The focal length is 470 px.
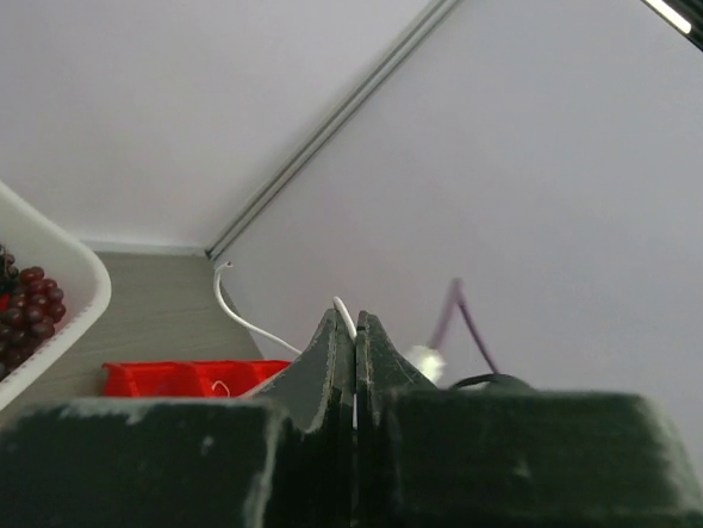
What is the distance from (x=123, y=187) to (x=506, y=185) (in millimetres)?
669

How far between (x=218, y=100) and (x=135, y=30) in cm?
18.2

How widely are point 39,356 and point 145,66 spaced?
1.357 ft

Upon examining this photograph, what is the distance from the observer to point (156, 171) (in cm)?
83.1

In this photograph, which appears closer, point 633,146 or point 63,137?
point 63,137

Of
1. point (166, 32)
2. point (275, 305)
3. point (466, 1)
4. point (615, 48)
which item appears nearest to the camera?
point (166, 32)

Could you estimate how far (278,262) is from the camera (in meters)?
1.038

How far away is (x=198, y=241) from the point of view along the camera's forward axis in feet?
3.514

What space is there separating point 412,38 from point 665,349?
699mm

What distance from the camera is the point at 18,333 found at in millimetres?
548

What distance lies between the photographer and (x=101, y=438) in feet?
0.107

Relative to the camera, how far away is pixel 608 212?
2.424 feet

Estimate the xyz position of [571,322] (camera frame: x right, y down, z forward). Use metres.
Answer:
(0.363, 0.096, 0.759)

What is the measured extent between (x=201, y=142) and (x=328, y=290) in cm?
37.4

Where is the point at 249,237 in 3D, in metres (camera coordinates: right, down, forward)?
(-0.233, -0.060, 1.080)

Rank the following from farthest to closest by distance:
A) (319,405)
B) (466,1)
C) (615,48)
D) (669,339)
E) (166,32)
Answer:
(466,1) → (615,48) → (669,339) → (166,32) → (319,405)

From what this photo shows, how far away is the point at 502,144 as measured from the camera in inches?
32.36

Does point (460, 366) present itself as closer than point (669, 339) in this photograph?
No

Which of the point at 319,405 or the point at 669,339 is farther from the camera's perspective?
the point at 669,339

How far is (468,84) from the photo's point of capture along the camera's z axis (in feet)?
2.804

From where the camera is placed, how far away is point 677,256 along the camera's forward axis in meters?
0.692

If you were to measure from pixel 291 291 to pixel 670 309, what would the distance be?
697 mm

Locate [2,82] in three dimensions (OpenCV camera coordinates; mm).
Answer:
(-422, -219, 573)
